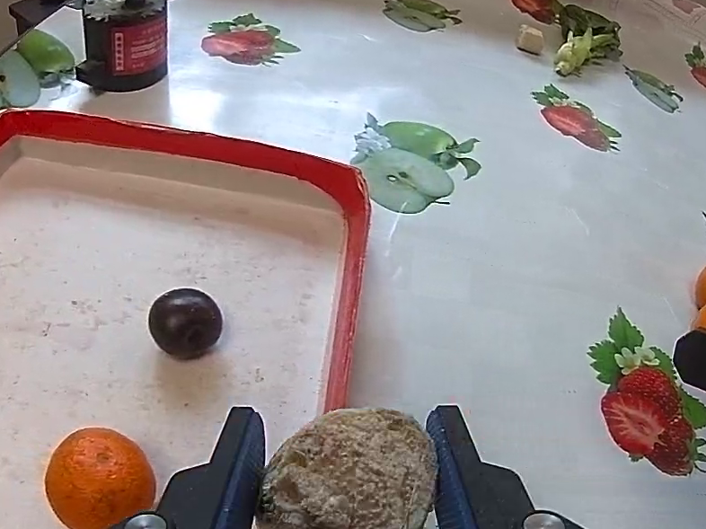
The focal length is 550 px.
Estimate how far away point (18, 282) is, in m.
0.219
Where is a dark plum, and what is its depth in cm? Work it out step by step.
Location: (185, 321)
Opposite edges: (158, 296), (212, 349)
Size in pixels = √((212 − 158)² + (349 − 296)²) = 76 px
Real size ≈ 2.9 cm
Depth = focal length × real size ÷ size in pixels = 550 × 2.9 ÷ 76 = 21.0 cm
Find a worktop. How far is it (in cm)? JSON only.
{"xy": [506, 248], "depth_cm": 29.1}
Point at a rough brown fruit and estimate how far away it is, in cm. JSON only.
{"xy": [345, 489], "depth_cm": 9.9}
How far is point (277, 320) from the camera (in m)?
0.234
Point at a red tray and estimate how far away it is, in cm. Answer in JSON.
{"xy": [348, 319], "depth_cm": 20.9}
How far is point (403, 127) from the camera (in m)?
0.351
